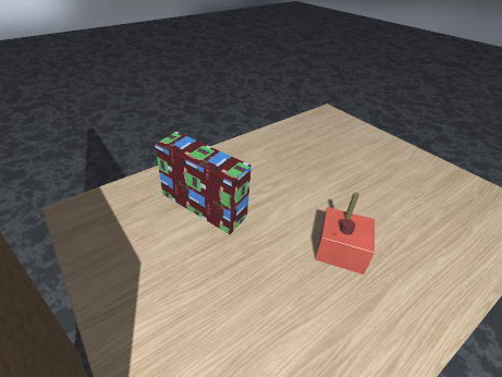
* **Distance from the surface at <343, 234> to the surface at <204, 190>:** 249 millimetres
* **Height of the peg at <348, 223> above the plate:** 16 millimetres
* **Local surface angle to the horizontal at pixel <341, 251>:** 90°
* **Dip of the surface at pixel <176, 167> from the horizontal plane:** 90°
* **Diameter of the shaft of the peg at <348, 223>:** 21 millimetres
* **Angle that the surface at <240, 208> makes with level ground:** 90°
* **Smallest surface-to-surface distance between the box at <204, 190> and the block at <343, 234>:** 141 millimetres
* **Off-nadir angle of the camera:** 49°
